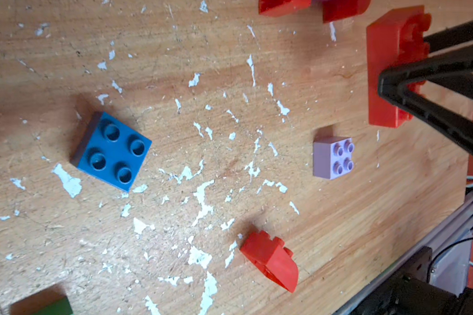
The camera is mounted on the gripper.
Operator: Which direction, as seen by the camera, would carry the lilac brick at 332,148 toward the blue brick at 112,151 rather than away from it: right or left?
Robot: left
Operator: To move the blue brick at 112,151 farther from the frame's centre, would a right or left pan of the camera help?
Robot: right
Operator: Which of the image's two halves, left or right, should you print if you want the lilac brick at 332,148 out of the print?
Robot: left
